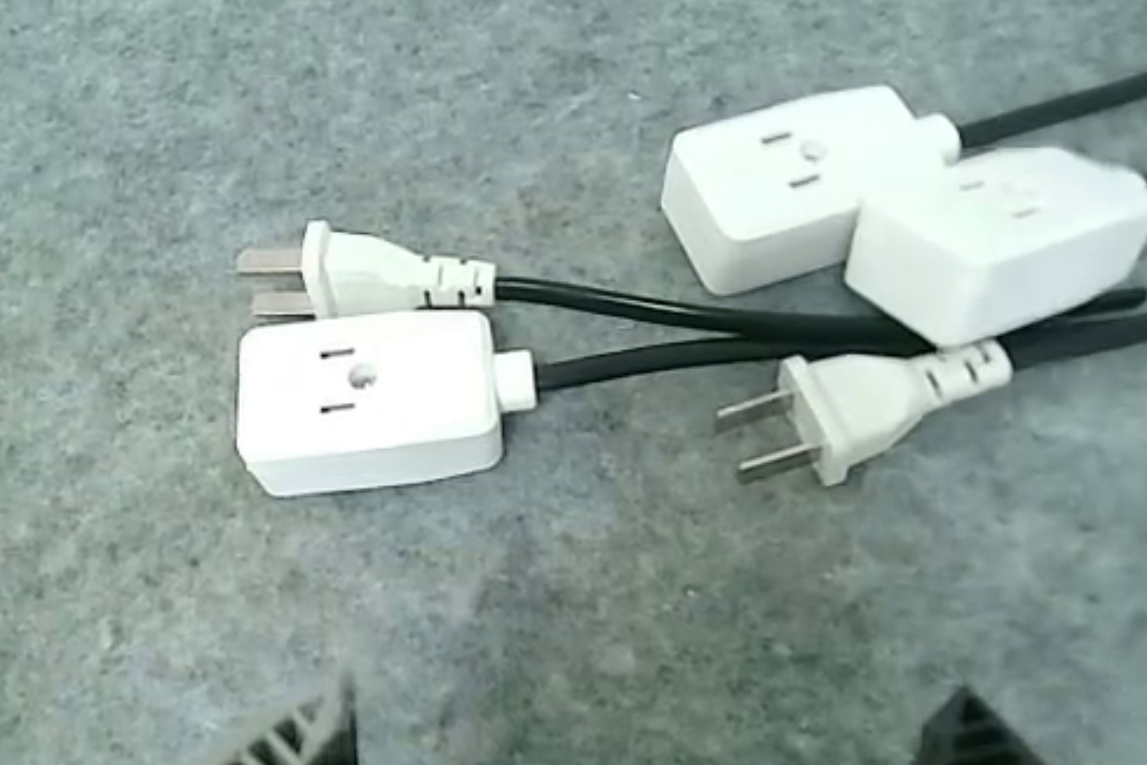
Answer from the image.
Would a ruler show the lone socket at (367, 402) as wider than 46 mm?
Answer:
no
How long is the lone socket at (367, 402), in millimeters? Leave out the unit.
Answer:
55
Please give distance of the neighbour socket at (1000, 238) from the lone socket at (367, 402). [millimeters] Leave out the unit.
Answer:
113
i need the depth for the neighbour socket at (1000, 238)
[millimeters] Leave out the unit.
Answer:
181
